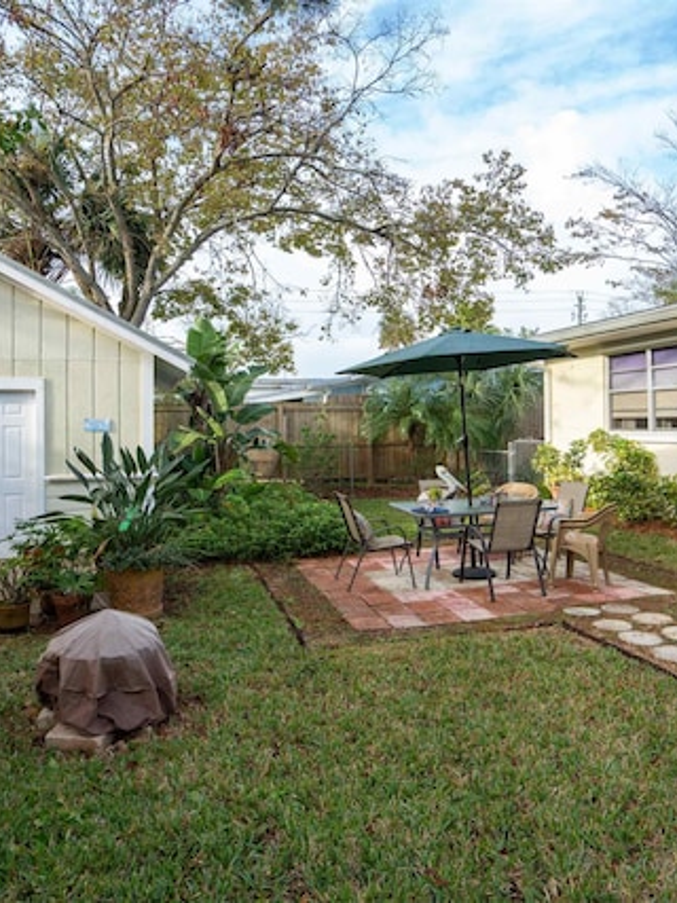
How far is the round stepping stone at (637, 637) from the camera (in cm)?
491.8
